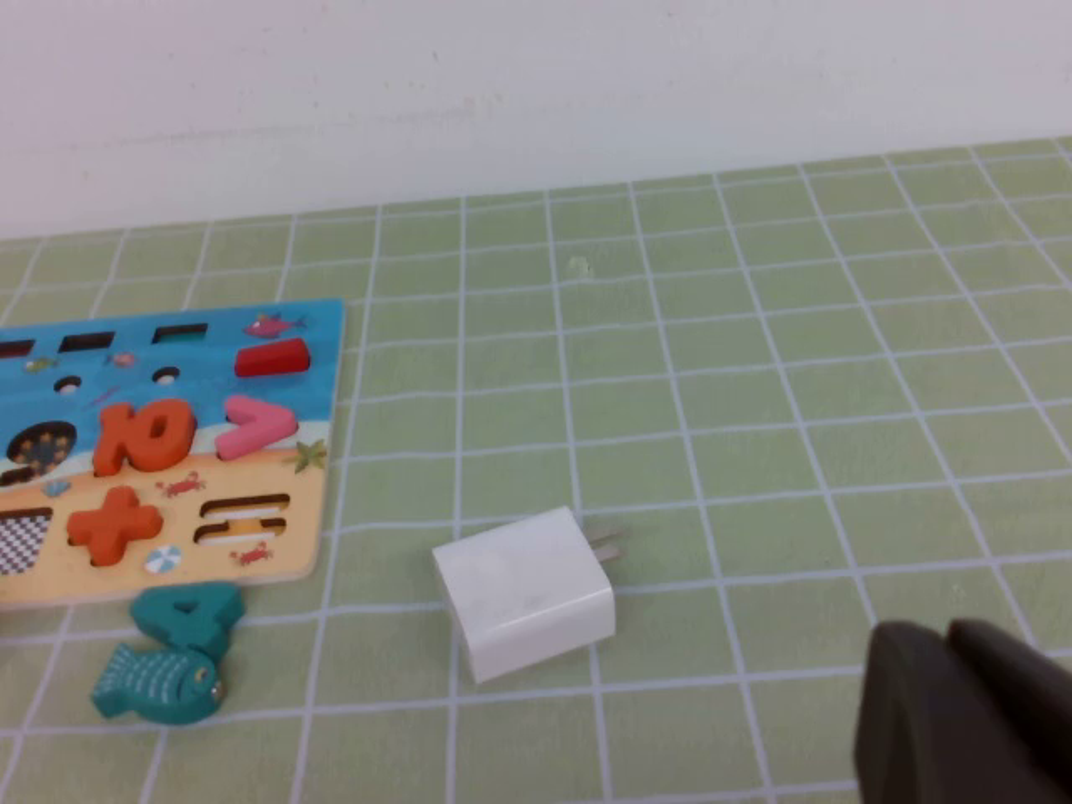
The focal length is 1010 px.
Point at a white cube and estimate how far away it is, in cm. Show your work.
Location: (526, 587)
Edge pixels: (453, 616), (598, 565)
Apparent span = √((598 − 453)² + (616 − 565)²) = 154 px
Actual span ≈ 5.2 cm
Distance from the camera = focal length × actual span ÷ apparent span = 1010 × 5.2 ÷ 154 = 34.1 cm
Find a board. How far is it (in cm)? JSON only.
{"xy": [164, 436], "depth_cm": 42.8}
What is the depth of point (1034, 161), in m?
0.560
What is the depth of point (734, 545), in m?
0.377
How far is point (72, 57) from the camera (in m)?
0.527
